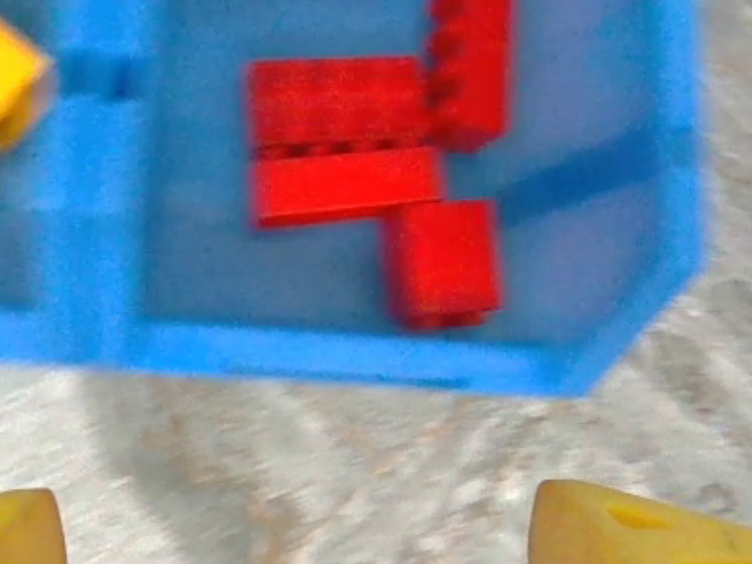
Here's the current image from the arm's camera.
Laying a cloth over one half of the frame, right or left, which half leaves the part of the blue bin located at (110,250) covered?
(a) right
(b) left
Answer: b
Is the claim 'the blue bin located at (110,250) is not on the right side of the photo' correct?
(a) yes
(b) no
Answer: a
